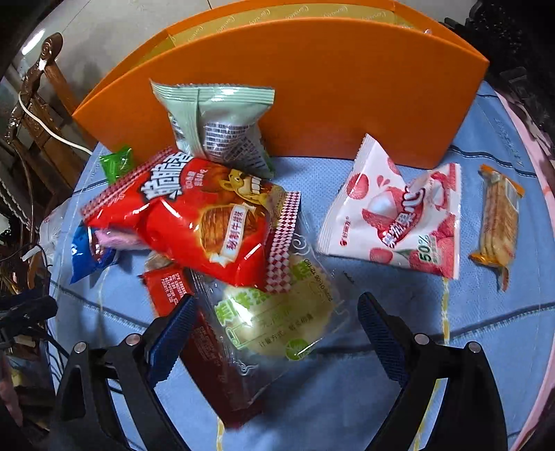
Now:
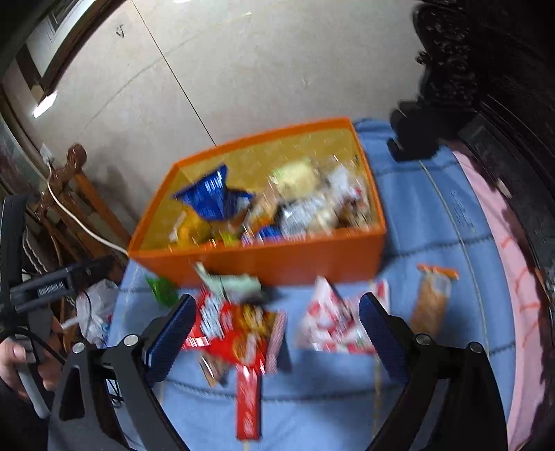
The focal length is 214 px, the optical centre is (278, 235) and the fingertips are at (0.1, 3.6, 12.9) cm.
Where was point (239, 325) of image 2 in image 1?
[218, 187]
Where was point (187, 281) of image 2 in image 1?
[153, 150]
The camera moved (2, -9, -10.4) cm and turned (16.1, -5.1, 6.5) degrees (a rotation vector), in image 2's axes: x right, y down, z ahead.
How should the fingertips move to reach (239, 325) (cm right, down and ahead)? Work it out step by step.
Same point in image 1: (218, 187)
Lens distortion: too large to triangulate
Estimated depth ≈ 22.2 cm
Right of the camera ≈ -4.3 cm
Down from the camera ≈ 10.0 cm
Offset = (right, down, depth) − fingertips = (-4.3, 10.0, 22.2) − (0.1, 3.6, 12.9) = (-4.4, 6.4, 9.3) cm
Is that point where the fingertips would close? no
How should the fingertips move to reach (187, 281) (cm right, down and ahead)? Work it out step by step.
Same point in image 1: (153, 150)
Lens distortion: too large to triangulate
Estimated depth ≈ 30.3 cm
Right of the camera ≈ -14.0 cm
Down from the camera ≈ 7.0 cm
Offset = (right, down, depth) − fingertips = (-14.0, 7.0, 30.3) − (0.1, 3.6, 12.9) = (-14.1, 3.4, 17.4) cm
Is that point where the fingertips would close? no
